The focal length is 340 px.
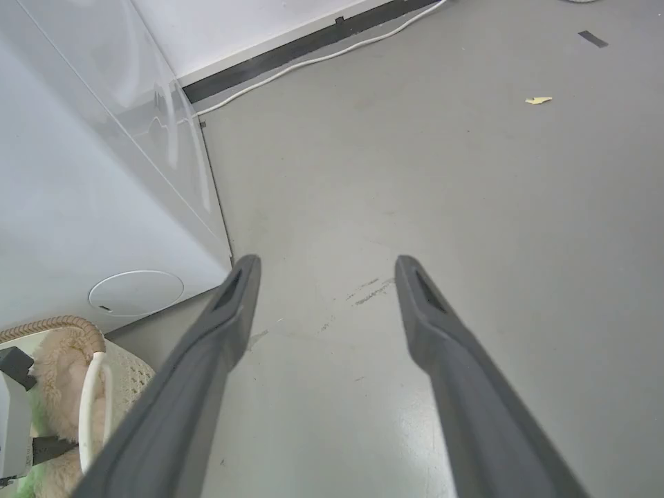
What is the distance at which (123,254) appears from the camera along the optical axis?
36.6 centimetres

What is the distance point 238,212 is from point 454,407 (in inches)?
22.55

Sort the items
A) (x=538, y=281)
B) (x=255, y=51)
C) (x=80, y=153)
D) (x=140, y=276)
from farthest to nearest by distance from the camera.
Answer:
(x=255, y=51) → (x=538, y=281) → (x=140, y=276) → (x=80, y=153)

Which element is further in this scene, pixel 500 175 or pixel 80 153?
pixel 500 175

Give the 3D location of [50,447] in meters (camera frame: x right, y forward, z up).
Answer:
(-0.254, 0.284, -0.180)

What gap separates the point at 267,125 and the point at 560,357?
25.10 inches

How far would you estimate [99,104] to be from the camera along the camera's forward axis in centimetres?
27.9

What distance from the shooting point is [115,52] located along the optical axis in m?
0.378

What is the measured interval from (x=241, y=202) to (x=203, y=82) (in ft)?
1.197

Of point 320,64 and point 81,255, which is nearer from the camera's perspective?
point 81,255

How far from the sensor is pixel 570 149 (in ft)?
1.776

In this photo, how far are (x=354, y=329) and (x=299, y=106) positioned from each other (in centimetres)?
49.7

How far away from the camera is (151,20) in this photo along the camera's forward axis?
2.091 feet

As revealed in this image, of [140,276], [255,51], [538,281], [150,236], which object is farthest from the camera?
[255,51]

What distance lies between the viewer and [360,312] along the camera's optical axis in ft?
1.536

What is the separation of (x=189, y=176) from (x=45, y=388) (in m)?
0.306

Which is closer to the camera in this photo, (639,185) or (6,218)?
(6,218)

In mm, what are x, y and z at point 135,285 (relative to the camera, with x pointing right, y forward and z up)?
(-249, 414, -46)

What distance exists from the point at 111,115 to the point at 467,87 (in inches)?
24.18

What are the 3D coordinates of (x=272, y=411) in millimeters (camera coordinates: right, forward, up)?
(-75, 421, -204)

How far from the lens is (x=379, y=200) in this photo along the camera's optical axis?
55.8 centimetres

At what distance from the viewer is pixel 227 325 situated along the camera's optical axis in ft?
0.262

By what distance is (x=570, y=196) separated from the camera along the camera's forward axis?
49.8 centimetres
